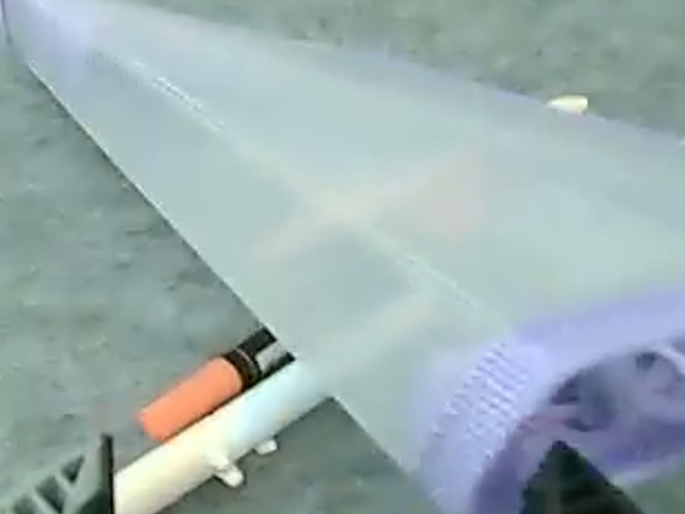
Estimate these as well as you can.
Q: How far is the surface at (x=103, y=284) from me, looking through this camera, in inches?
A: 8.8 inches
Q: Could you tell me how far apart the surface at (x=9, y=278) and the surface at (x=533, y=271) really are, in inches?
A: 5.0 inches
Q: Can you estimate how far the surface at (x=457, y=399) is from the surface at (x=158, y=153), in inches?
A: 4.0 inches
Q: The surface at (x=548, y=56) — depth, in inches?
A: 13.0 inches
Q: Which is the far one, the surface at (x=9, y=278) or the surface at (x=533, y=271)?
A: the surface at (x=9, y=278)
Q: What's the distance to the surface at (x=311, y=255) from the camera position, in inches?
A: 6.4 inches
Q: What's the difference between how far the surface at (x=158, y=153) is and how far the surface at (x=457, y=399) is from the camera, in inches?
A: 3.0 inches
Q: Tell me how far it is between the surface at (x=103, y=284) and the surface at (x=311, y=255). I need it in inches.
A: 3.1 inches
